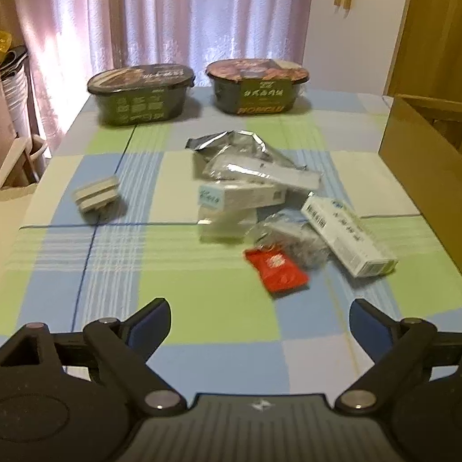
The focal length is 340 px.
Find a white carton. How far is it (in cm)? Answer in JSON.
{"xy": [347, 235], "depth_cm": 37.4}
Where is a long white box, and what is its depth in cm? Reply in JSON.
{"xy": [241, 197], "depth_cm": 38.6}
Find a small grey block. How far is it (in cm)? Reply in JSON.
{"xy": [98, 197], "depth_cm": 38.5}
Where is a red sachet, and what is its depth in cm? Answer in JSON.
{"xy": [275, 268], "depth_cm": 36.8}
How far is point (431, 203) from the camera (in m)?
0.454
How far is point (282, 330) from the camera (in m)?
0.330
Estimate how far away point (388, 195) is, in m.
0.511
